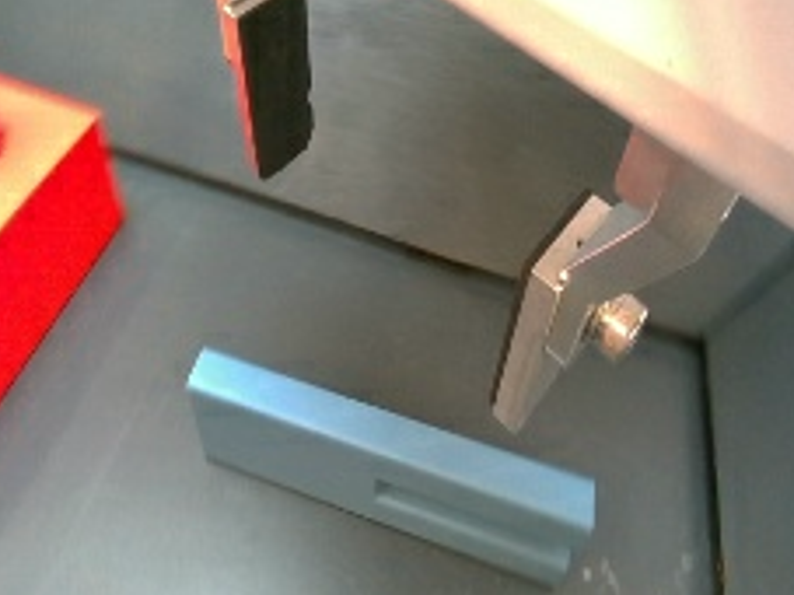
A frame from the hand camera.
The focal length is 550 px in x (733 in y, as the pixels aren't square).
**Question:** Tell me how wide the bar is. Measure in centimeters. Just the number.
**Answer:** 3.9

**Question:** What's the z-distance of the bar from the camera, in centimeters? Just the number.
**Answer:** 19.5

